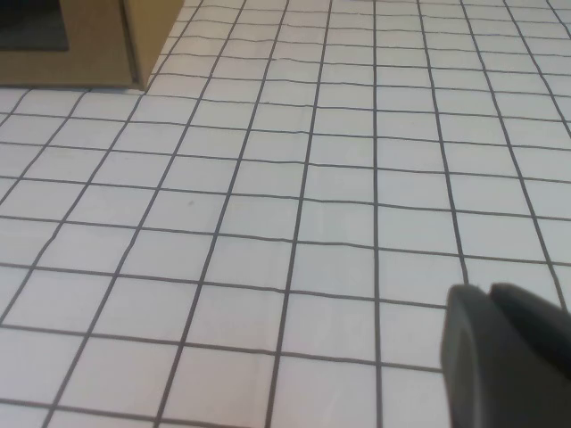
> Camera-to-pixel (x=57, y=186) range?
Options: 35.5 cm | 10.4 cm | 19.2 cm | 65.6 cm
35.5 cm
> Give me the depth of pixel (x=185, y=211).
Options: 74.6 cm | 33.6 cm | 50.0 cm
33.6 cm
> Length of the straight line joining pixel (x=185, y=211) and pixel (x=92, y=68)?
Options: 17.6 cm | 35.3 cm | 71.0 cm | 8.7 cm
17.6 cm
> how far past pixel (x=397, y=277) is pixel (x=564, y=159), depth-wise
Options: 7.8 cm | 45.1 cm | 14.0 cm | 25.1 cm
7.8 cm
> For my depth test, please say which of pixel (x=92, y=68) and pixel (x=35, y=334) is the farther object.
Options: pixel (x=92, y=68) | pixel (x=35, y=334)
pixel (x=92, y=68)
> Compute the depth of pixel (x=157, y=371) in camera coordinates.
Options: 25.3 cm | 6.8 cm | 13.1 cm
25.3 cm
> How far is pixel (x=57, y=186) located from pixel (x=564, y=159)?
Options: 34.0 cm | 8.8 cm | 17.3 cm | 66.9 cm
34.0 cm
